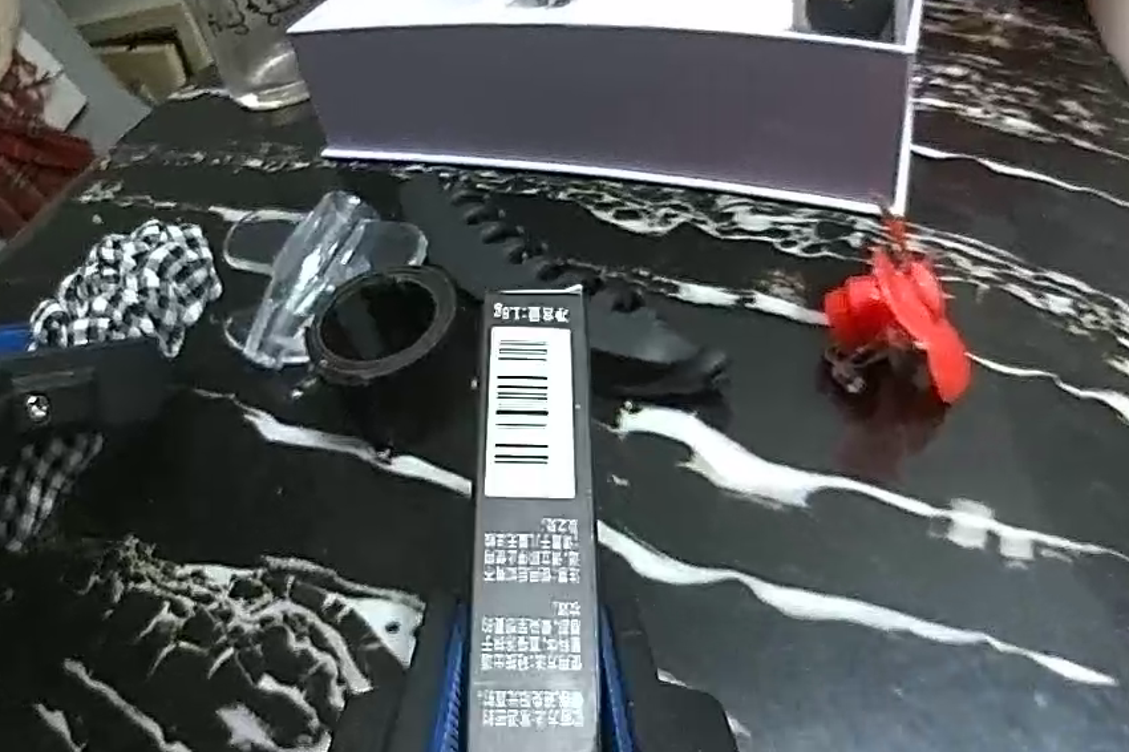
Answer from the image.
(1) If motion from the barcode @ 530,359's position to the red clip @ 891,306's position continued one more equal step, would it end up to the right or left of the red clip @ 891,306?
Solution: right
(2) To line the barcode @ 530,359 up horizontally with the red clip @ 891,306 in the image, which way should it slide, right or left?
Solution: right
